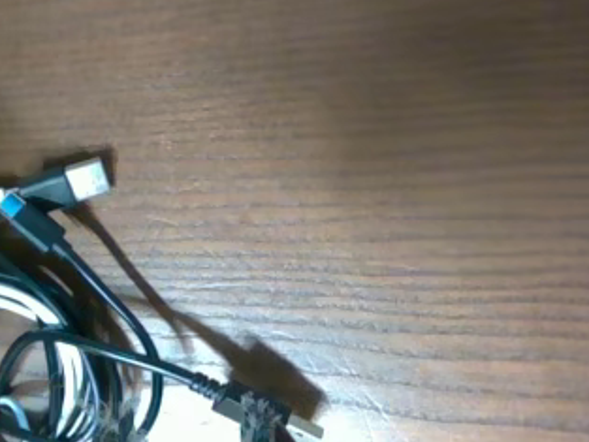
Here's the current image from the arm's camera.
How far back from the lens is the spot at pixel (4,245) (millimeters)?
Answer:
202 mm
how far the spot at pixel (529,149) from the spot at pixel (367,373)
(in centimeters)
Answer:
8.3 cm
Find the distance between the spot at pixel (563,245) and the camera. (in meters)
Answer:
0.199 m
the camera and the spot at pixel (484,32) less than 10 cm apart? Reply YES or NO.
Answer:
NO
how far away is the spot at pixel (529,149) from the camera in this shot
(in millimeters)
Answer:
199 mm
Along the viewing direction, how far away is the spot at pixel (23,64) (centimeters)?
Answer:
20.3 cm
